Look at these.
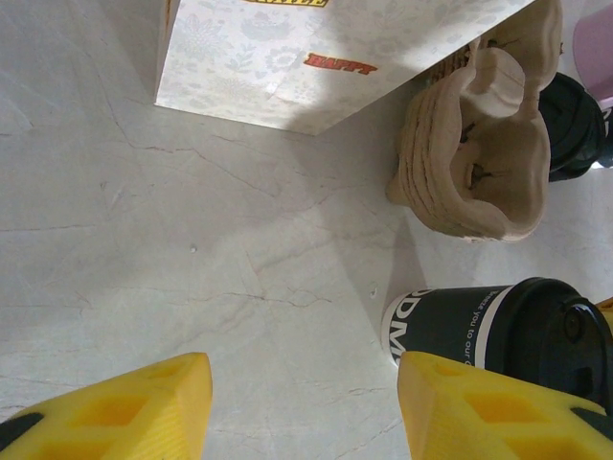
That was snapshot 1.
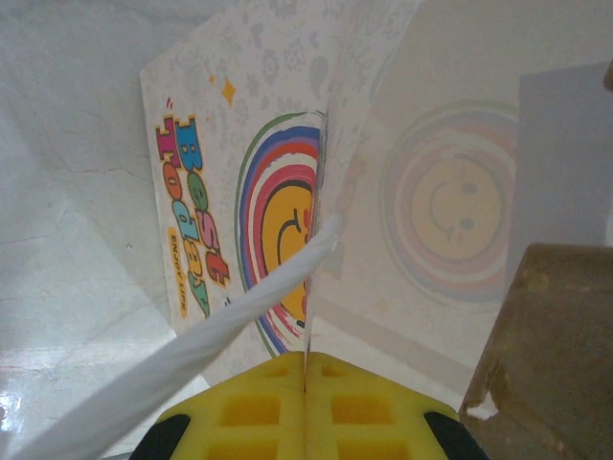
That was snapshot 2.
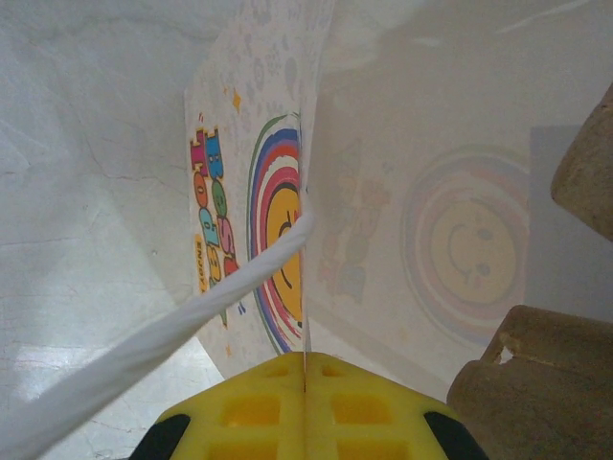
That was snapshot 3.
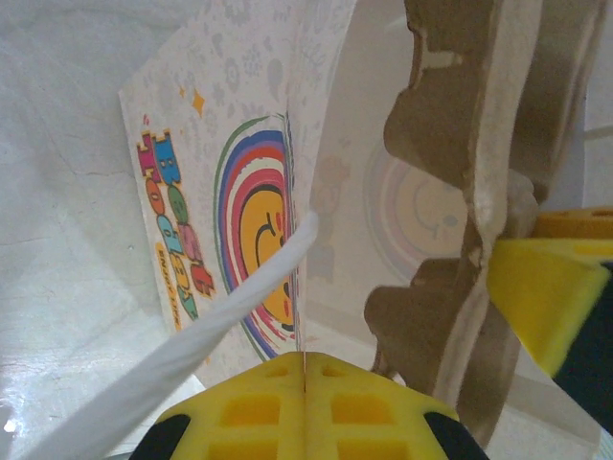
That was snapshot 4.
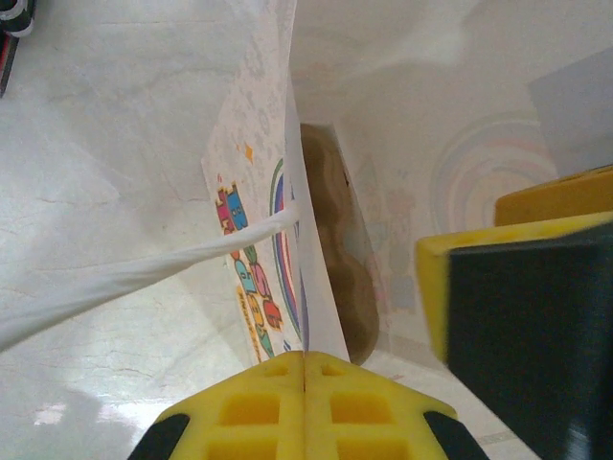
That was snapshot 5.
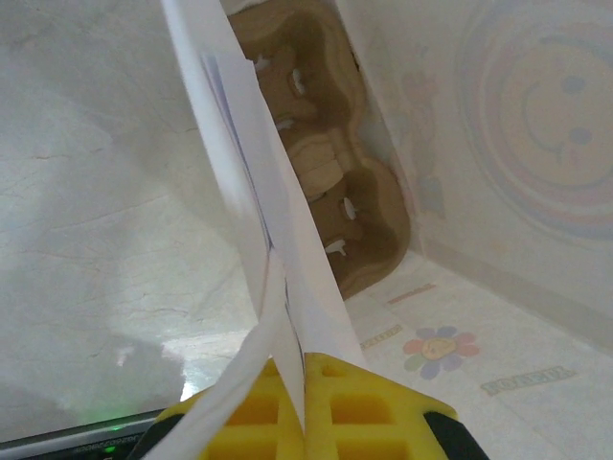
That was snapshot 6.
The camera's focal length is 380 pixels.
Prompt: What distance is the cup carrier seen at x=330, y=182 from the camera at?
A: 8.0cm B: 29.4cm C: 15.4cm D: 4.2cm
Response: B

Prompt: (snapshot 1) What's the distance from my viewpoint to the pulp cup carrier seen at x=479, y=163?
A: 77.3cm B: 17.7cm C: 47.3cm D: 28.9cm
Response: D

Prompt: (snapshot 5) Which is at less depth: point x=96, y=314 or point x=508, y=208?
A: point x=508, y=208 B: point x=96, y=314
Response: A

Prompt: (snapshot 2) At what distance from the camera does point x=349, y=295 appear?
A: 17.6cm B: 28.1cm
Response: B

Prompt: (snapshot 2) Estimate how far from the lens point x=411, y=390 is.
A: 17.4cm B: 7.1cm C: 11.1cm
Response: B

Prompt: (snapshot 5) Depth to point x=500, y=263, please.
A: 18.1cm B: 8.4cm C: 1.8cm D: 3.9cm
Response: B

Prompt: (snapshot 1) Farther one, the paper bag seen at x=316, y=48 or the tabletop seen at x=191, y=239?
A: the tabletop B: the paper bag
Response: A

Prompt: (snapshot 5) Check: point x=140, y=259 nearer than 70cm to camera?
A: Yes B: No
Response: A

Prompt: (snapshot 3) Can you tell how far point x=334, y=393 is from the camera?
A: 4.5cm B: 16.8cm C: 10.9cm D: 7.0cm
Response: D

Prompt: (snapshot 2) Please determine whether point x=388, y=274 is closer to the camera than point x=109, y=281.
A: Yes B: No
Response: A

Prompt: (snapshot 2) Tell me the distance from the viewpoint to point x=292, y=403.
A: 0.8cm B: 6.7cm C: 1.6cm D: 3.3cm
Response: B

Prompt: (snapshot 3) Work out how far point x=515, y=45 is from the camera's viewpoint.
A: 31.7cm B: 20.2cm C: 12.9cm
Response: B

